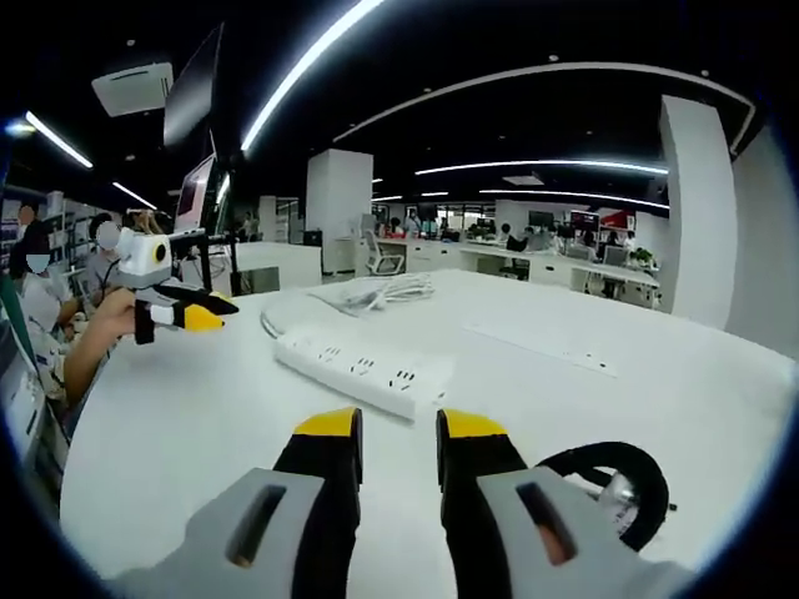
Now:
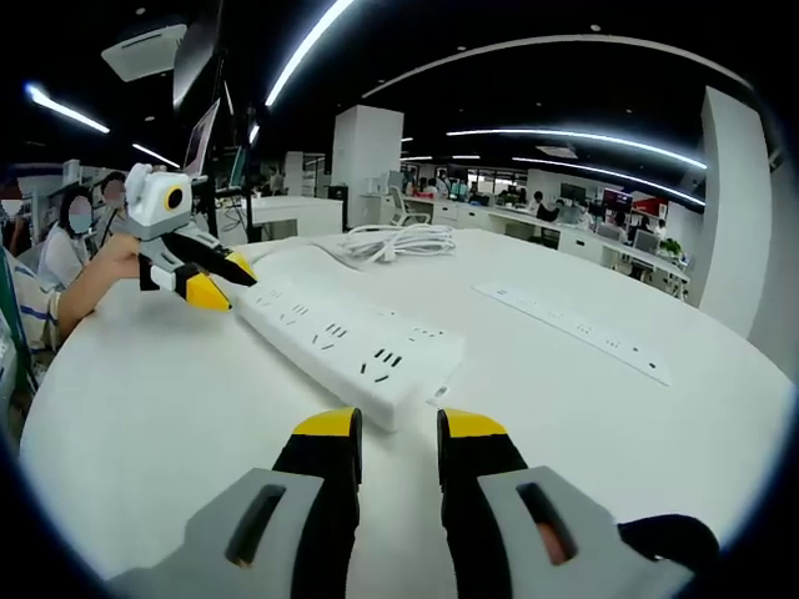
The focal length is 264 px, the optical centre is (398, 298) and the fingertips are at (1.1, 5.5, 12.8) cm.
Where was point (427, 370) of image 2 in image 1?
[424, 385]
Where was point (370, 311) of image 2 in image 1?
[372, 348]
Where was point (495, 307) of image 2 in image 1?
[474, 339]
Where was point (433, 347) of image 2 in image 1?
[433, 370]
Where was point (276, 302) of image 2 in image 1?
[309, 345]
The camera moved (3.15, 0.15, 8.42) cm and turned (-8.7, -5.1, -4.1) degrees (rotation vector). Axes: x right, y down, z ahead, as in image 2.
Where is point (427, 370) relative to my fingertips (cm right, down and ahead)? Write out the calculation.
In image 1: (424, 385)
Lens distortion: too large to triangulate
Depth ~ 15.1 cm
Right of the camera = (x - centre x) * depth / focal length = (427 - 398) * 15.1 / 264 = 1.7 cm
Down from the camera = (y - centre y) * depth / focal length = (370 - 298) * 15.1 / 264 = 4.1 cm
From the fingertips = (right, down, depth) - fingertips = (1.7, 4.1, 15.1) - (1.1, 5.5, 12.8) = (0.6, -1.4, 2.3) cm
If I closed now, would that point be between the fingertips? no
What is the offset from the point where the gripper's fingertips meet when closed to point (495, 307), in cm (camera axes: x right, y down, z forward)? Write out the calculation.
In image 1: (474, 339)
Lens distortion: small
Without the rotation = (474, 339) rotated by (8.7, 5.1, 4.1) degrees = (497, 305)
Disparity in x = 497 - 495 = 2 px, too small to triangulate
Depth ~ 30.3 cm
Right of the camera ~ 11.5 cm
Down from the camera ~ 1.1 cm
From the fingertips = (right, down, depth) - fingertips = (11.5, 1.1, 30.3) - (1.1, 5.5, 12.8) = (10.4, -4.4, 17.5) cm
If I closed now, would that point be between the fingertips? no
